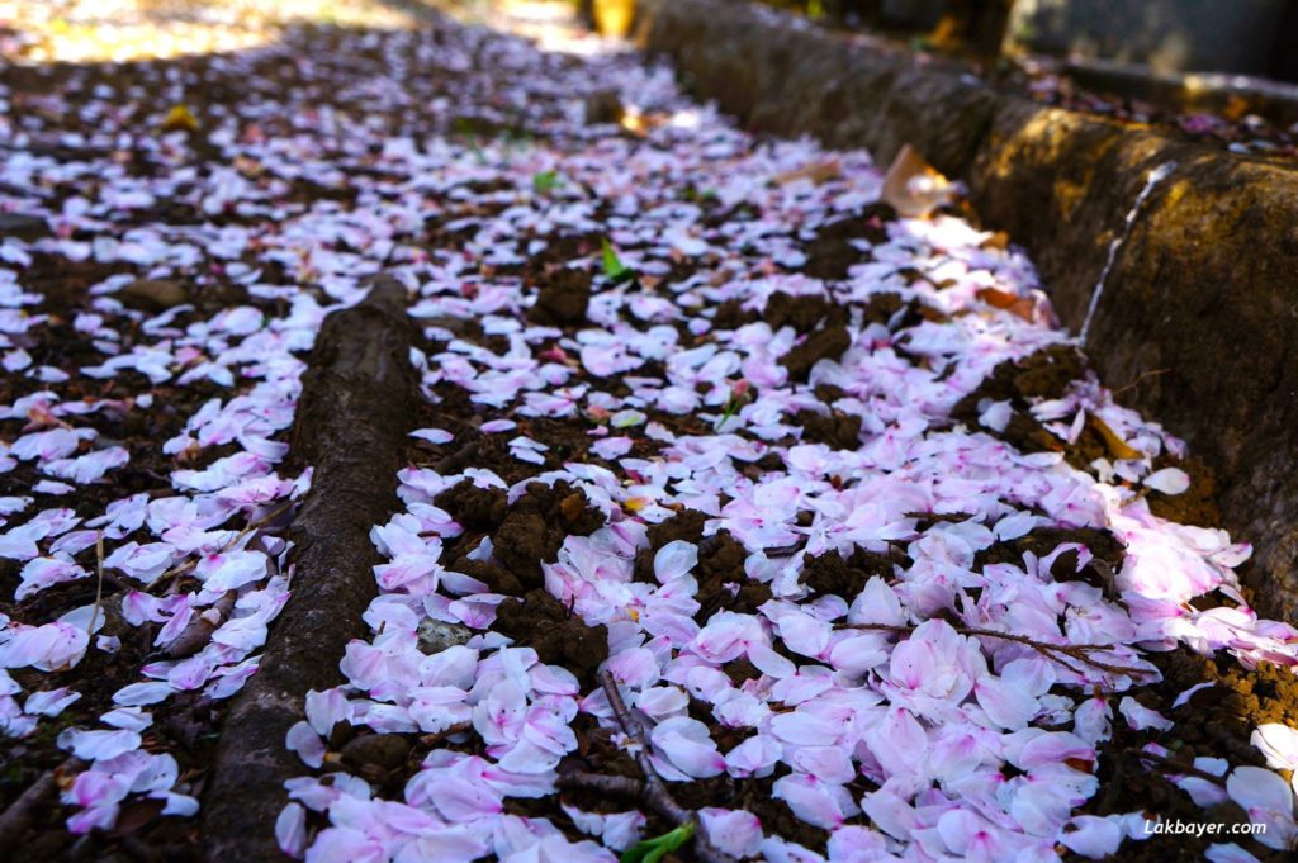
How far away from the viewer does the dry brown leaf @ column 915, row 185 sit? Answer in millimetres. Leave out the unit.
657

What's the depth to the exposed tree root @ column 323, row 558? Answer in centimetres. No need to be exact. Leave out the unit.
38

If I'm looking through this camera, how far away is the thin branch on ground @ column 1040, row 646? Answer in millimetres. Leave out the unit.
367

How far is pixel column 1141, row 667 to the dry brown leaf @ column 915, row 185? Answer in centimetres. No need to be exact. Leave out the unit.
36

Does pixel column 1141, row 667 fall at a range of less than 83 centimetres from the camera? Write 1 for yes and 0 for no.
1

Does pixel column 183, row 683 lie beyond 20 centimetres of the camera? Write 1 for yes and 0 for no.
1

